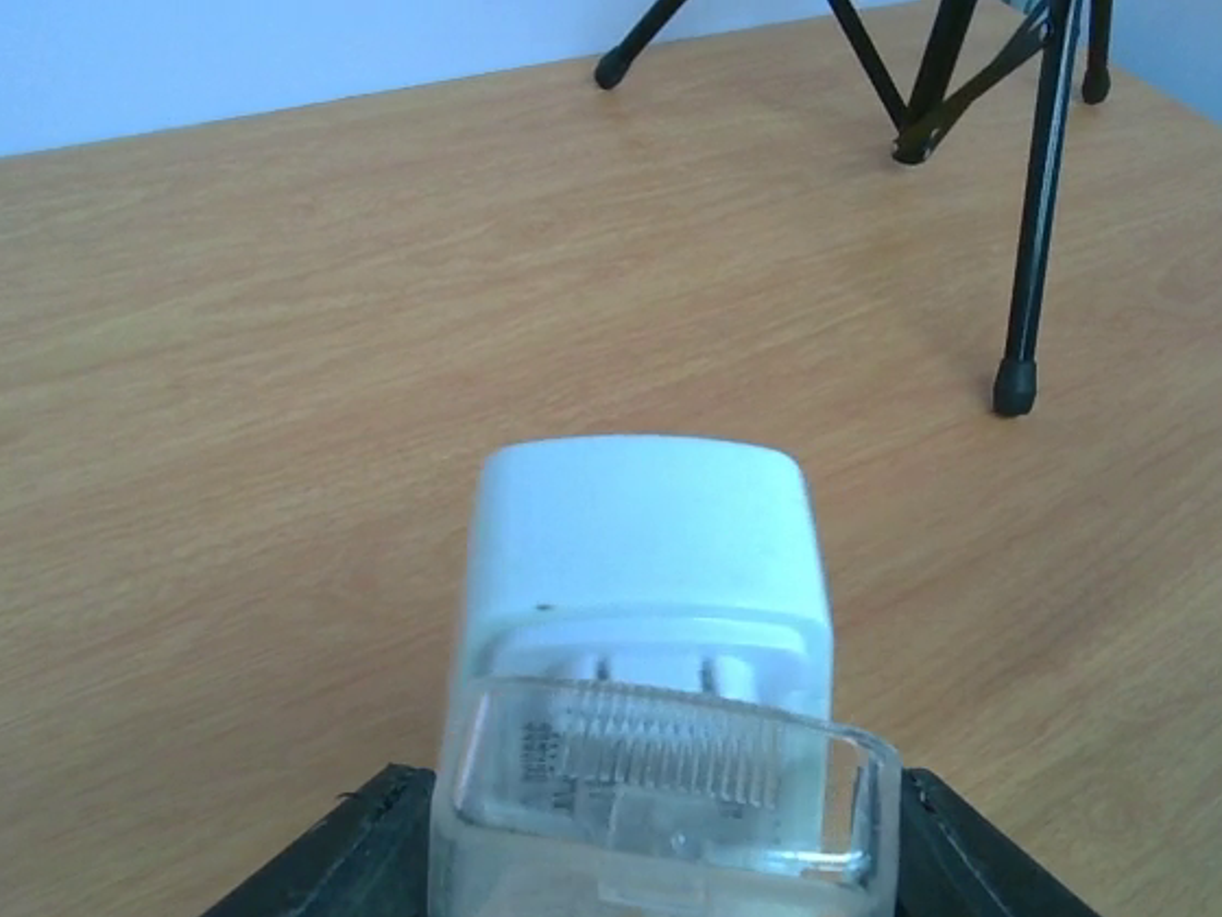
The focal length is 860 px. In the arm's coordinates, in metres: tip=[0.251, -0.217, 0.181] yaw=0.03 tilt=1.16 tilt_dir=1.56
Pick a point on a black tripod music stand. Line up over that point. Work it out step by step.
Black tripod music stand: pixel (1048, 31)
Spot straight below the gripper: (657, 818)
Gap right in the picture ~ 0.164 m
Gap up in the picture ~ 0.352 m
Picture right, in the arm's axes = (cos(yaw), sin(yaw)) = (cos(0.03), sin(0.03)) = (1.000, 0.030)
Picture up, in the arm's axes = (-sin(yaw), cos(yaw)) = (-0.030, 1.000)
Move = gap right * picture right + gap up * picture up = 0.164 * (1.000, 0.030) + 0.352 * (-0.030, 1.000) = (0.153, 0.357) m
Target = tip + move = (0.251, -0.217) + (0.153, 0.357) = (0.404, 0.140) m
Distance to move = sqrt(0.153**2 + 0.357**2) = 0.388 m
Lined up before the move (within 0.02 m)? 0.388 >= 0.02, so no
